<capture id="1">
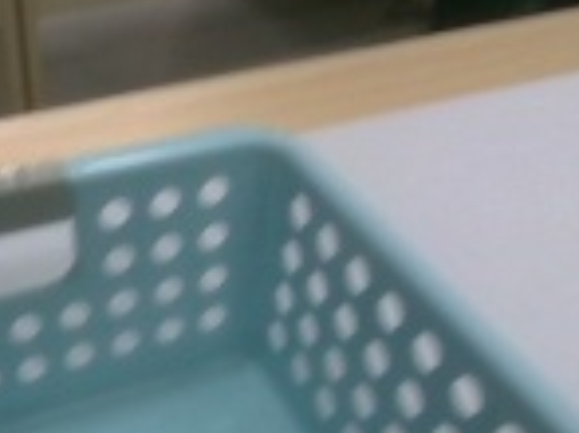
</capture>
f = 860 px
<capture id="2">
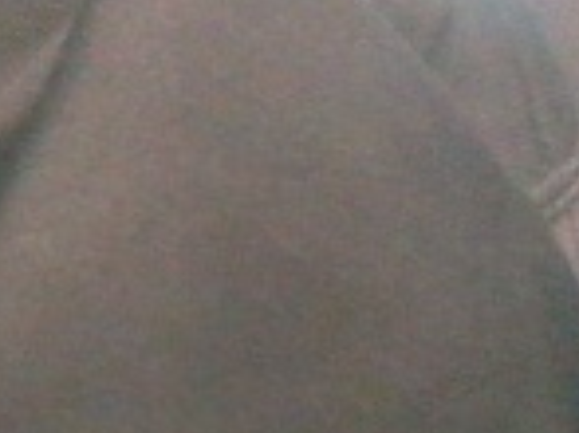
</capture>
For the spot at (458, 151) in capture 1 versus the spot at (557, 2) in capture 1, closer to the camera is the spot at (458, 151) in capture 1.
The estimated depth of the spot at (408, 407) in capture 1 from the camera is 20.9cm.
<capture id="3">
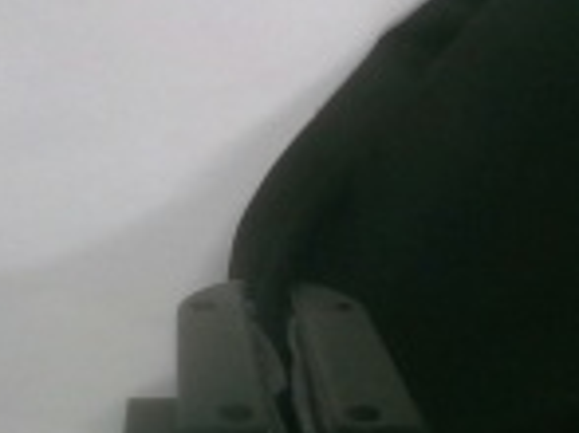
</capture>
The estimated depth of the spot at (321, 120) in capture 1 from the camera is 47.2cm.
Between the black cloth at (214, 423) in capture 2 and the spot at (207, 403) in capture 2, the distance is 0.3cm.
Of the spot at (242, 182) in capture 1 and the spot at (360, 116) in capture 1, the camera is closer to the spot at (242, 182) in capture 1.
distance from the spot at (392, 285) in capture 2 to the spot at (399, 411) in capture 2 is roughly 1.9cm
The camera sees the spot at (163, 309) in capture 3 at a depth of 12.3cm.
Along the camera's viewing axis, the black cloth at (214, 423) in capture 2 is 9.8cm out.
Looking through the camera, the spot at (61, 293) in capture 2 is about 10.3cm away.
